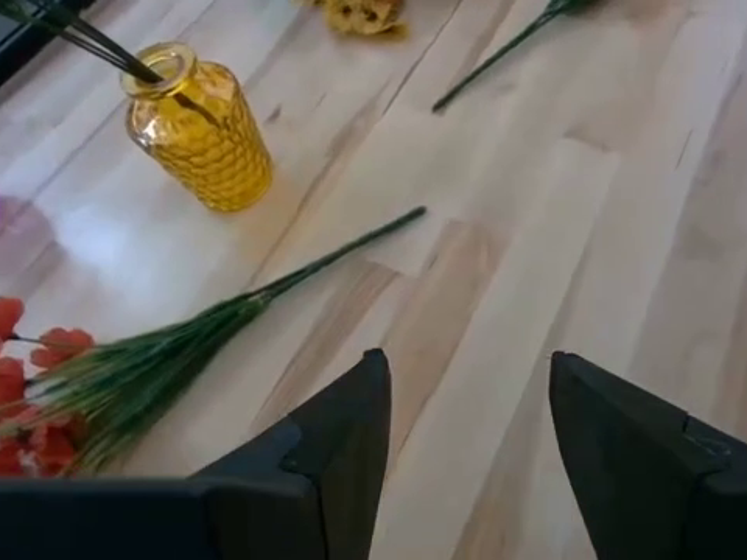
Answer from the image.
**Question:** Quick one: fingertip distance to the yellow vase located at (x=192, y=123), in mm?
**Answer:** 265

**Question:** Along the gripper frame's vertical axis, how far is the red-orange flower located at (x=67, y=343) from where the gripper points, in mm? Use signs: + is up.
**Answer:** -84

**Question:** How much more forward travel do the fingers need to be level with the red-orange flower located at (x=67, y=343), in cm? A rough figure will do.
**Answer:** 18

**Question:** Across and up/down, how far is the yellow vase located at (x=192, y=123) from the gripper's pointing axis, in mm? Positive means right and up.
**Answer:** (-150, 44)

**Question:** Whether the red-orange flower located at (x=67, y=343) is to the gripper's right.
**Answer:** No.

